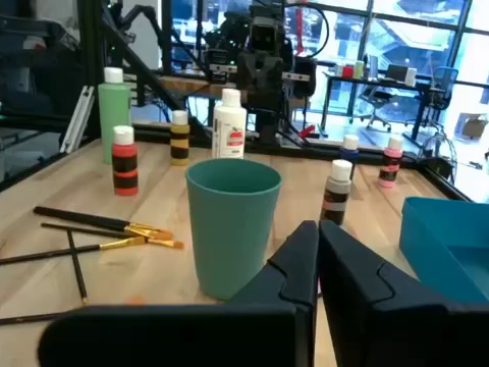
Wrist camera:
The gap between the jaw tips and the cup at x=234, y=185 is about 224 millimetres.
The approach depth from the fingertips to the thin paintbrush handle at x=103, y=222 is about 266 millimetres.
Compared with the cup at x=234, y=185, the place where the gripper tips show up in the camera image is lower.
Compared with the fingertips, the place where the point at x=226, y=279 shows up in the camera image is lower.
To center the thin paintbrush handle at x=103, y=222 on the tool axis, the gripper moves 243 millimetres left and 134 millimetres down.
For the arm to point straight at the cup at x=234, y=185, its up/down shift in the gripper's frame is 60 millimetres down.
